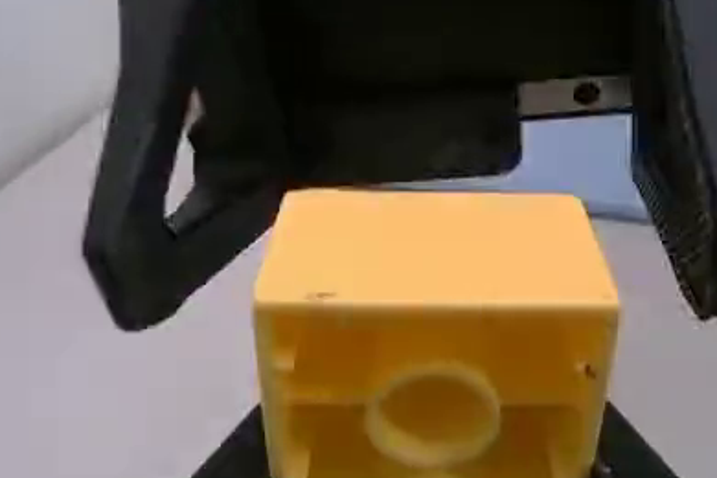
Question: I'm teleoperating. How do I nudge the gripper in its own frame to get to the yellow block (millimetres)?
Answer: Estimate: 0 millimeters to the right, 30 millimeters up and 19 millimeters back.

